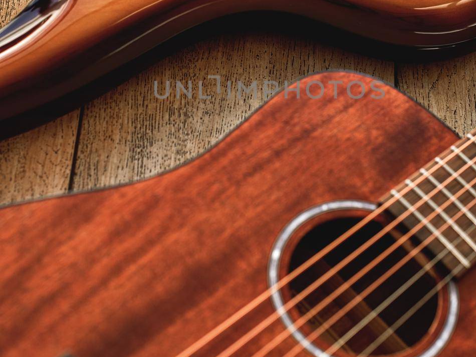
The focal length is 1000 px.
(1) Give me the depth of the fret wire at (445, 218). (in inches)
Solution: 21.8 inches
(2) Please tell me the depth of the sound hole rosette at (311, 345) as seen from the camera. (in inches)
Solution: 20.0 inches
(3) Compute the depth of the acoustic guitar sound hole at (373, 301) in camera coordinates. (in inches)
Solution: 22.2 inches
